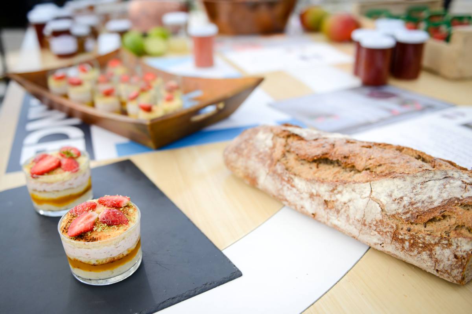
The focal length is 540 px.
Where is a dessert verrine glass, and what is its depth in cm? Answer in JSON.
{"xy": [102, 240], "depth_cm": 51.8}
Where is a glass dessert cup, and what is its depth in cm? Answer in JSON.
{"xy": [104, 255], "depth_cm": 52.5}
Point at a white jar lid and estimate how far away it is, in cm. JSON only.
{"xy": [411, 36], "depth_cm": 88.2}
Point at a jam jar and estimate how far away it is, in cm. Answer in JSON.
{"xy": [375, 59], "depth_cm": 88.6}
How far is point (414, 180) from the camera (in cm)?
54.9
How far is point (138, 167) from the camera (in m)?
0.695
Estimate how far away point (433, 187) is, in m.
0.540
